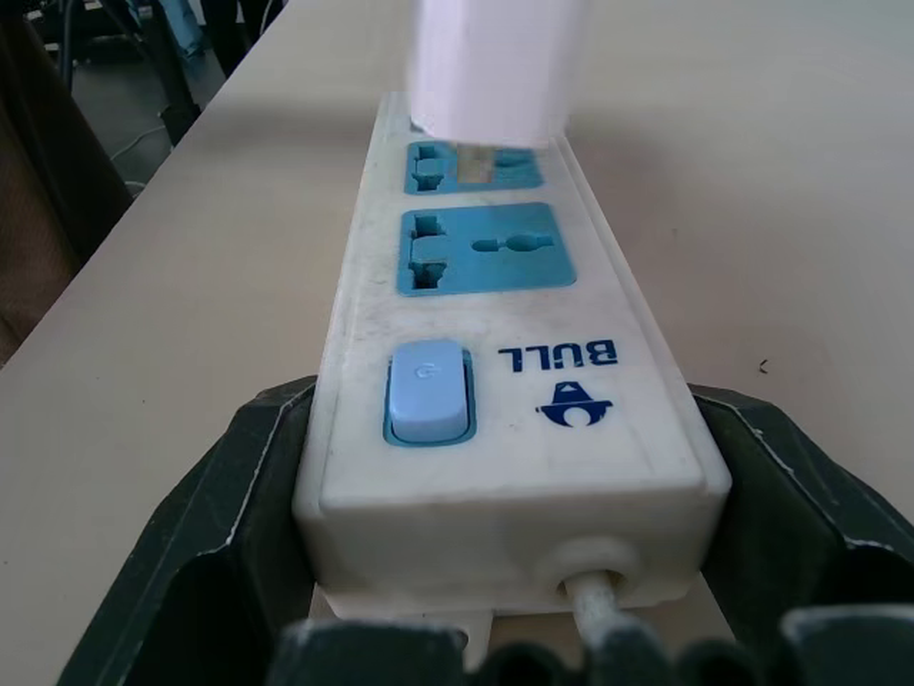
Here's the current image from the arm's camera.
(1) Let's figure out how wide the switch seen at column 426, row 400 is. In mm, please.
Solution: 10 millimetres.
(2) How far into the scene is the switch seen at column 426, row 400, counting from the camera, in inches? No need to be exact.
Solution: 3 inches.
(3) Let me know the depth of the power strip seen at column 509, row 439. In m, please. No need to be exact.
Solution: 0.07 metres.
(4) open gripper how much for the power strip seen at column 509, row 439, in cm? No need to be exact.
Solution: 5 centimetres.
